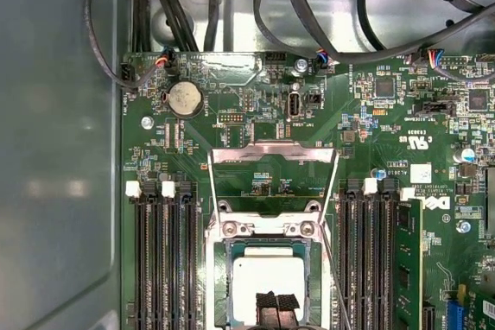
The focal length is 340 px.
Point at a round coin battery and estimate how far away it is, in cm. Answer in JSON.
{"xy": [184, 98], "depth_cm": 20.5}
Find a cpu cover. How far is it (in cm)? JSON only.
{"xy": [272, 149], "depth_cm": 20.9}
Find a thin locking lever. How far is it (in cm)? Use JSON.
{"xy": [337, 287], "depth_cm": 20.7}
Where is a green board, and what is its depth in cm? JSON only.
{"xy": [384, 136], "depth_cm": 21.0}
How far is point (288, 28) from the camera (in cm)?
22.5
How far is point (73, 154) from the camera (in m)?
0.16
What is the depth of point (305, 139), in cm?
21.0
